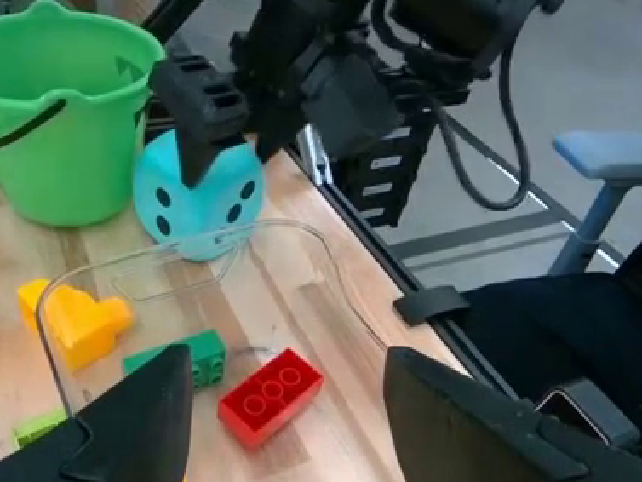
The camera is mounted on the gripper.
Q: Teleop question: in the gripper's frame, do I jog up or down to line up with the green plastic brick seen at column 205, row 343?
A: Down.
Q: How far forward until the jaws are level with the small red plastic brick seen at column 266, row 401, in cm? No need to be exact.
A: 20 centimeters.
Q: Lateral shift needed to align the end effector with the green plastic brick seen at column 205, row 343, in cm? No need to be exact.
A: Left 4 centimeters.
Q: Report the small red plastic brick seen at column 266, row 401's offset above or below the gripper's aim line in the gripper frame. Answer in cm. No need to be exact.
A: Down 13 centimeters.
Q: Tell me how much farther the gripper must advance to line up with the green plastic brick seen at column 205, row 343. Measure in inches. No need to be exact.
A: 9 inches.
